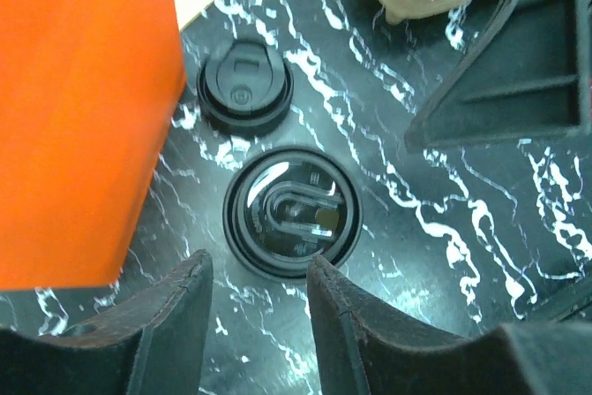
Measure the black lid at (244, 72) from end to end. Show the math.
Physical size ~ 8.6 cm
Opposite edges: (244, 38), (244, 135)
Size in pixels = 135 - 38 = 97 px
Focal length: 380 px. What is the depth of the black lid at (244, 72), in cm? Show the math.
Distance = focal length * physical size / size in pixels = 380 * 8.6 / 97 = 33.7 cm
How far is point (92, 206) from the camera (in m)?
0.246
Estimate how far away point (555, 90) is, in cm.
17.2
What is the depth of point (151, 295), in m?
0.100
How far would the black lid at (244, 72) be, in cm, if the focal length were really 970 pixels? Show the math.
Distance = focal length * physical size / size in pixels = 970 * 8.6 / 97 = 86.0 cm
